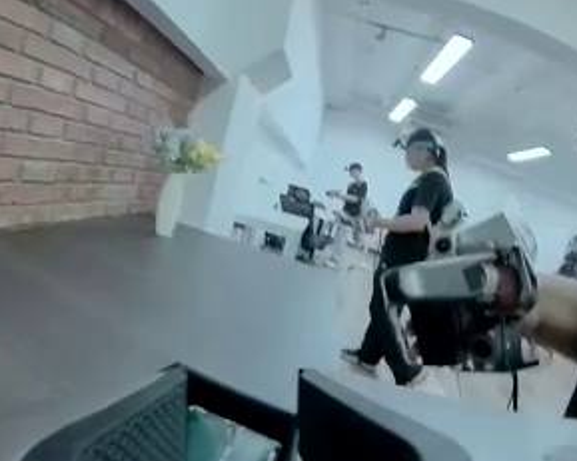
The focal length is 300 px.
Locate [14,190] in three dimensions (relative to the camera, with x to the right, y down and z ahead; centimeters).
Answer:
(-62.7, -9.7, 52.4)

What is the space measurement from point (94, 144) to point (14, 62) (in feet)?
1.123

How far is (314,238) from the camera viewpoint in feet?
11.165

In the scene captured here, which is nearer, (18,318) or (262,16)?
(18,318)

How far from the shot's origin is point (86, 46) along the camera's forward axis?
0.601m

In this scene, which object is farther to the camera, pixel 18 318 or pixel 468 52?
pixel 468 52

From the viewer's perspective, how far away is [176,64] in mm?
1036

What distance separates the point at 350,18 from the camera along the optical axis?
3.109 metres

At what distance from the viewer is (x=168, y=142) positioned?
0.807 metres

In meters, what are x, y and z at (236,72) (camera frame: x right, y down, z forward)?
(-0.217, -0.714, 1.253)

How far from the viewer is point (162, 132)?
2.677 ft

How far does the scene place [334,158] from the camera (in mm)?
5513

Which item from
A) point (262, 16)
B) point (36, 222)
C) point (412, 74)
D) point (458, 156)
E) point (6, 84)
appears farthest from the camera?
point (458, 156)

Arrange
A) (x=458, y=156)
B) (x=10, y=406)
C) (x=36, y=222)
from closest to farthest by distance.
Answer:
(x=10, y=406) < (x=36, y=222) < (x=458, y=156)

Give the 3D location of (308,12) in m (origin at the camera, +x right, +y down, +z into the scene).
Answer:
(0.145, -1.211, 1.486)

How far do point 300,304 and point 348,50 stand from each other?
4169mm

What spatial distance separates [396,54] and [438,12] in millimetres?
2705

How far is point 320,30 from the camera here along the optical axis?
3370 mm

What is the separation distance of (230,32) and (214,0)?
0.200 meters

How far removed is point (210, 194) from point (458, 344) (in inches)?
46.87

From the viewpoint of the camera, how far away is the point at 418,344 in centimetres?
24.9

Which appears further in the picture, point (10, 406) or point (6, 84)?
point (6, 84)

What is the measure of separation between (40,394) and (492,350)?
0.434 meters
